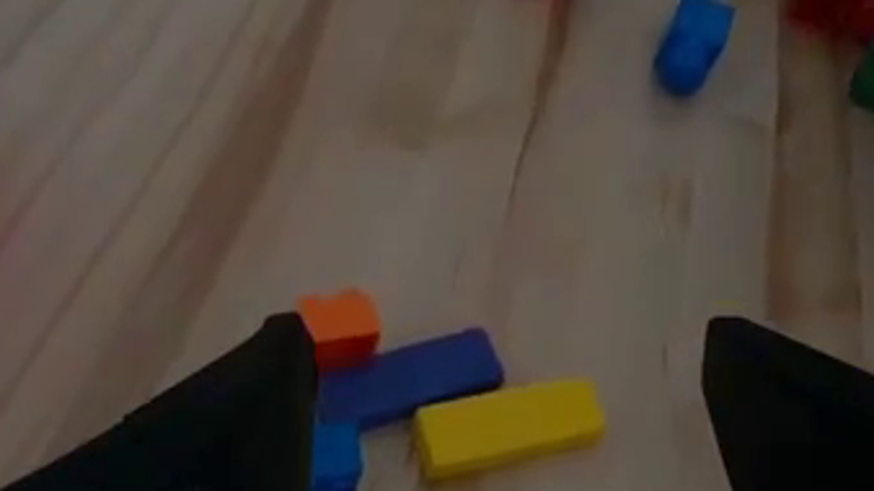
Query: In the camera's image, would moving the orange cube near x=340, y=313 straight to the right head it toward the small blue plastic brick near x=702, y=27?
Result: yes
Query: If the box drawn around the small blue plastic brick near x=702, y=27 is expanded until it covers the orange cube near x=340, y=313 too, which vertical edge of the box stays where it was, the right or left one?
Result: right
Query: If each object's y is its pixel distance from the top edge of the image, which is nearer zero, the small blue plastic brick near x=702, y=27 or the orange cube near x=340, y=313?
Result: the small blue plastic brick
